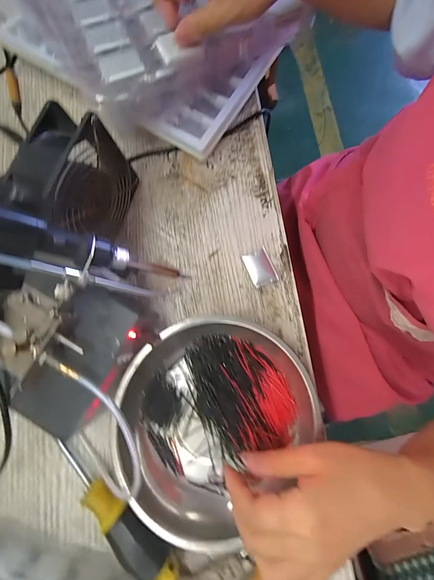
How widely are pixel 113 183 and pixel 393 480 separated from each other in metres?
0.346

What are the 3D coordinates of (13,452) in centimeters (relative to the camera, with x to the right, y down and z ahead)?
(-19.9, 15.5, 31.3)

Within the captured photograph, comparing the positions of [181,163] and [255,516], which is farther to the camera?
[181,163]

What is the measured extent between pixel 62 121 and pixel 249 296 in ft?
0.800

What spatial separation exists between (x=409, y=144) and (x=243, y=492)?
0.325 metres

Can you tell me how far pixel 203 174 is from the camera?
33.0 cm

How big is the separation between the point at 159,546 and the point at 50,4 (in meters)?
0.517

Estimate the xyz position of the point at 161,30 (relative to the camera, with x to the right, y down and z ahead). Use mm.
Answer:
(-53, -254, 240)

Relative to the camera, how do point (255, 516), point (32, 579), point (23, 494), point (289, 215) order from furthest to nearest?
point (289, 215) > point (23, 494) > point (32, 579) > point (255, 516)

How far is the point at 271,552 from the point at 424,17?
1.426 feet

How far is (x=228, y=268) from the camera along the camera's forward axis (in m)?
0.319

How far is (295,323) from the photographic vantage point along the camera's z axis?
1.010ft

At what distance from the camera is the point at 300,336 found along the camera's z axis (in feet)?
1.007

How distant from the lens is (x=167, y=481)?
0.904 feet

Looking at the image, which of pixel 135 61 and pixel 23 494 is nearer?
pixel 135 61

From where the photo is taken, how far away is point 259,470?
24.7 cm

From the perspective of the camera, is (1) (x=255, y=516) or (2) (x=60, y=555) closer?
(1) (x=255, y=516)

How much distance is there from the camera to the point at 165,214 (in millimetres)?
327

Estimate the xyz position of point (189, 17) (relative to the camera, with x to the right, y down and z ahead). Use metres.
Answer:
(-0.024, -0.243, 0.216)

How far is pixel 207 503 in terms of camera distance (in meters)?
0.270

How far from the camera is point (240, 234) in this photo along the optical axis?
0.320 metres

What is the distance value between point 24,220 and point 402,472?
0.998 feet

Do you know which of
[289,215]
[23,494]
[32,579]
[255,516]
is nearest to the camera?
[255,516]
